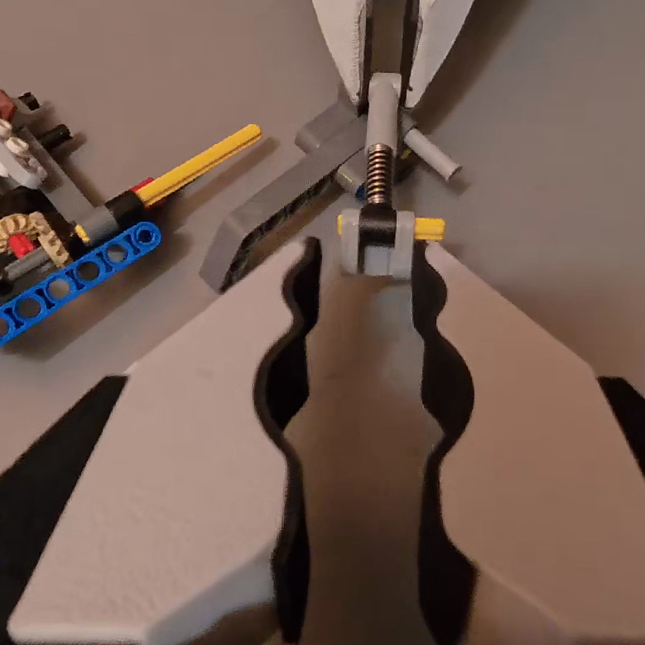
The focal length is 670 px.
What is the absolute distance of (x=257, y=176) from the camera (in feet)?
0.643

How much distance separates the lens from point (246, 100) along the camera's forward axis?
20.5cm

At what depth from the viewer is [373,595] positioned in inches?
6.15

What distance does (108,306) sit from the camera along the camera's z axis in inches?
7.37

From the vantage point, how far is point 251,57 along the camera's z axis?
0.210 meters

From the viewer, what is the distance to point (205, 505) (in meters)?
0.078
